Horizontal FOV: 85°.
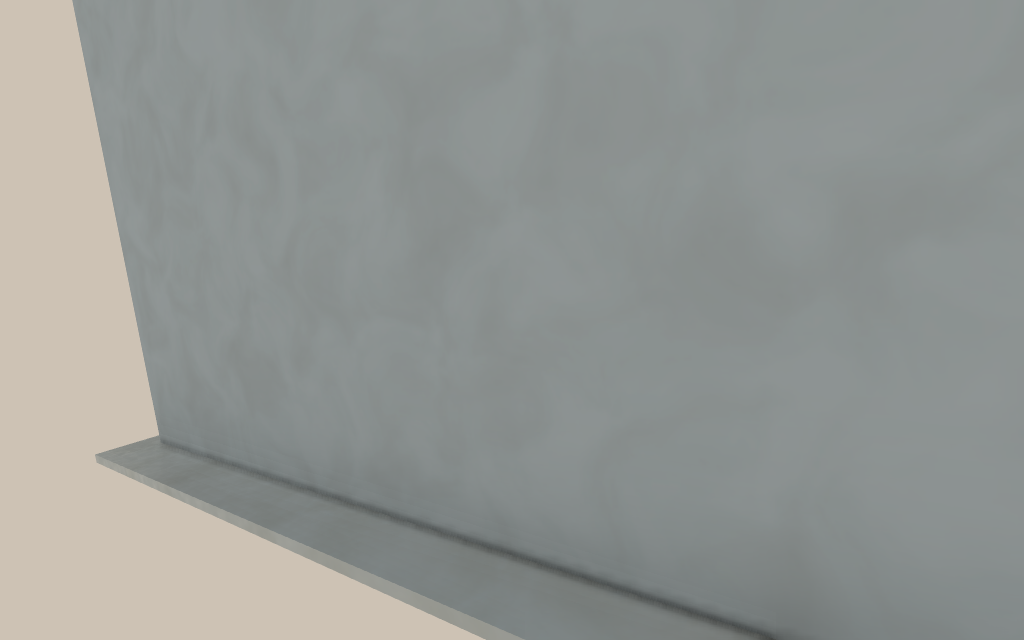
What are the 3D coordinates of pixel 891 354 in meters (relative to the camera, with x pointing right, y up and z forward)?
(0.700, -0.064, 1.027)

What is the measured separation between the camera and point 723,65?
3.664 feet

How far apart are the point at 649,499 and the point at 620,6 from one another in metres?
1.152

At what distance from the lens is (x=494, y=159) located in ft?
4.920

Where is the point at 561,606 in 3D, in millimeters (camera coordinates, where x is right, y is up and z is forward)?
(129, -744, 1448)

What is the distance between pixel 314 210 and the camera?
6.658ft

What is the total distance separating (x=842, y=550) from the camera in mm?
1136

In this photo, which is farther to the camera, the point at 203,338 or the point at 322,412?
the point at 203,338

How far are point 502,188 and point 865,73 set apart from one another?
32.84 inches

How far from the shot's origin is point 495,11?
4.654 feet

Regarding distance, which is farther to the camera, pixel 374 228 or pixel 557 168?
pixel 374 228

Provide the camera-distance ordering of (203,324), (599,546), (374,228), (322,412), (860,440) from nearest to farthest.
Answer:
(860,440) → (599,546) → (374,228) → (322,412) → (203,324)

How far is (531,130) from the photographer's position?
55.67 inches

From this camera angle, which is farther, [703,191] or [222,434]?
[222,434]

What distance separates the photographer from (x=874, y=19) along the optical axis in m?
0.959

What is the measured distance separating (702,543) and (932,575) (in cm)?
43.9

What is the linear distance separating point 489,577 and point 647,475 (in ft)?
1.920

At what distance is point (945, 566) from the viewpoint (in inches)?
40.66

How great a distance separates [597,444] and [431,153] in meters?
0.951

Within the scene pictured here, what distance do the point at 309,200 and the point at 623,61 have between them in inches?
50.30

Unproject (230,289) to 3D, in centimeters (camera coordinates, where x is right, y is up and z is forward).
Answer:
(-127.0, 13.8, 251.4)

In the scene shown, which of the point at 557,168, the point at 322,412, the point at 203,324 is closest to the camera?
the point at 557,168

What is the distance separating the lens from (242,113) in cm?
220.9
